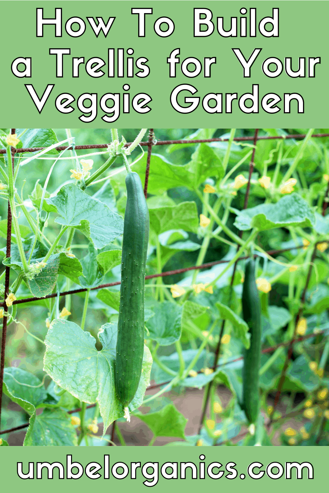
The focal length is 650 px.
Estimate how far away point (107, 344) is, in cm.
76.4
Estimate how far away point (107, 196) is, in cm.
91.1
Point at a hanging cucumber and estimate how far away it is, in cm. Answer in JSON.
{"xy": [131, 292], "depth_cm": 70.6}
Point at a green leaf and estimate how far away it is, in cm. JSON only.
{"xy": [90, 367], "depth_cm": 71.9}
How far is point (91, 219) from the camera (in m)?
0.747
